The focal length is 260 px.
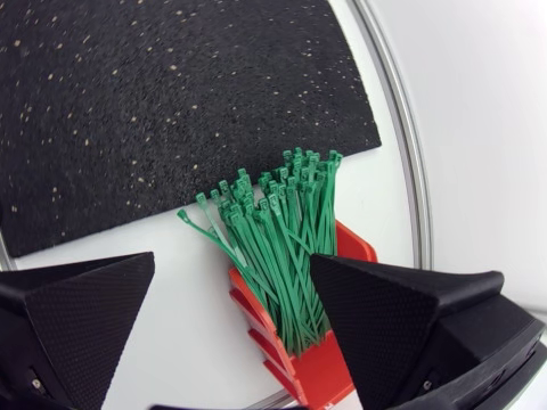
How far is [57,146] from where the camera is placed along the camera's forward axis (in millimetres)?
204

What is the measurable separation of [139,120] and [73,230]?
0.479ft

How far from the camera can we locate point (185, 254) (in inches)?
11.45

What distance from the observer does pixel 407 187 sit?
0.505m

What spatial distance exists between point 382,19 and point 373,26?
0.050 metres

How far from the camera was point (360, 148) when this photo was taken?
0.410 metres

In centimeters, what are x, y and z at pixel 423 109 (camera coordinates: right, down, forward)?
(32.2, -19.0, 45.3)

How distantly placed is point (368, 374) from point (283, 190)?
19.8 centimetres

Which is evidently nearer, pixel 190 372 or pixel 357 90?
pixel 190 372

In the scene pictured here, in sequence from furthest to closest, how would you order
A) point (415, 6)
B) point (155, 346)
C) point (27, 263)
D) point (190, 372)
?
point (415, 6) → point (190, 372) → point (155, 346) → point (27, 263)

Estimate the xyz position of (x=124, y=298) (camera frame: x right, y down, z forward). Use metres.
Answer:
(-0.049, 0.033, 0.073)

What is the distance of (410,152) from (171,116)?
1.477ft

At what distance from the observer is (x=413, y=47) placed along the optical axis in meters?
0.406

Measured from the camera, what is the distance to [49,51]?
0.182 metres

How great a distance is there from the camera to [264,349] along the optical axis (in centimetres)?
29.0

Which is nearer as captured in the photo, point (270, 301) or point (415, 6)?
point (270, 301)

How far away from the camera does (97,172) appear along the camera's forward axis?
9.06 inches

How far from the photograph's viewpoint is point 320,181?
0.263 m

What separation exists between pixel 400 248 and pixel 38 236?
613 millimetres

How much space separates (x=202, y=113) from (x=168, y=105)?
4.2 centimetres

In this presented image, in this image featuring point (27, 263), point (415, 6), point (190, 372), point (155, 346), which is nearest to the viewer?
point (27, 263)

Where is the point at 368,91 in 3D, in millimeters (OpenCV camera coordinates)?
(190, -213, 444)
